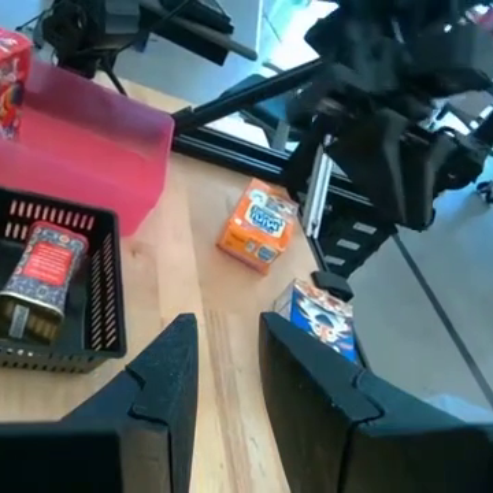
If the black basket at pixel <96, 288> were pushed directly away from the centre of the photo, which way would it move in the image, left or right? Left
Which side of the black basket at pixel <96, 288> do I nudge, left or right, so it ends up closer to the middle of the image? Left
